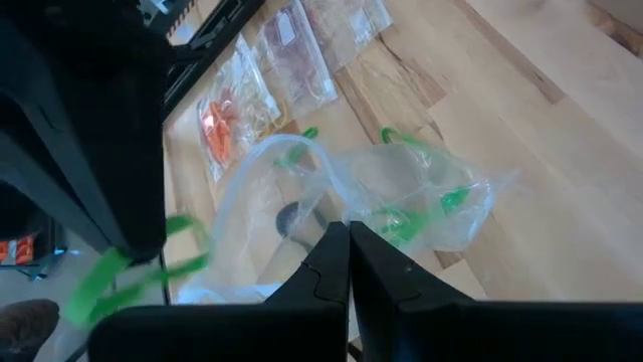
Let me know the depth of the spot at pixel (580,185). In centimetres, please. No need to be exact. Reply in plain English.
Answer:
From the lens, the spot at pixel (580,185) is about 23 cm away.
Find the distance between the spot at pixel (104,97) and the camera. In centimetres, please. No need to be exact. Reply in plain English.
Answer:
In this image, the depth of the spot at pixel (104,97) is roughly 10 cm.
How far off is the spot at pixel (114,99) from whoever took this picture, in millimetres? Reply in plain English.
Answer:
The camera sees the spot at pixel (114,99) at a depth of 104 mm.
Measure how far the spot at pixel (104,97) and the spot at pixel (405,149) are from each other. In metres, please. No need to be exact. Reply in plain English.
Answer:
The distance from the spot at pixel (104,97) to the spot at pixel (405,149) is 0.26 m.
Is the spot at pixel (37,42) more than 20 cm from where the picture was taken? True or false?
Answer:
False
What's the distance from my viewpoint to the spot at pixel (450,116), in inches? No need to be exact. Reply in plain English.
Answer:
From the viewpoint of this photo, the spot at pixel (450,116) is 12 in away.
